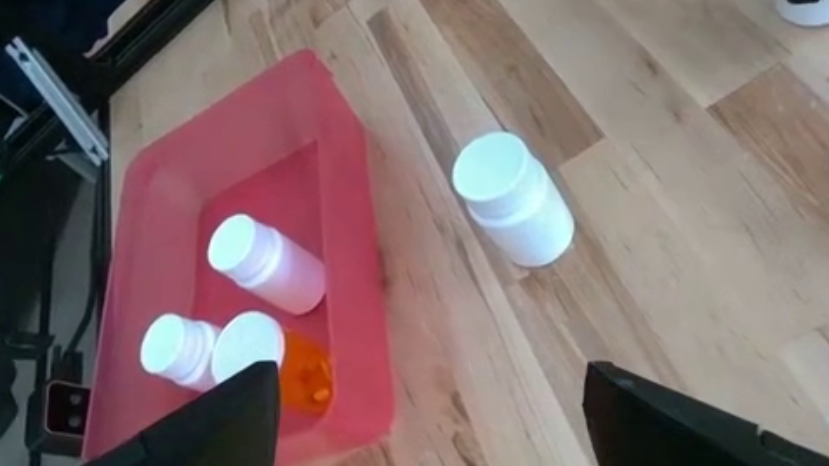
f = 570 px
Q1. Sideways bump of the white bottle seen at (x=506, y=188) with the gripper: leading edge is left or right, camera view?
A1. right

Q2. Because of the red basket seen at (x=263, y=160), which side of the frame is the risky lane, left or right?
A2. left

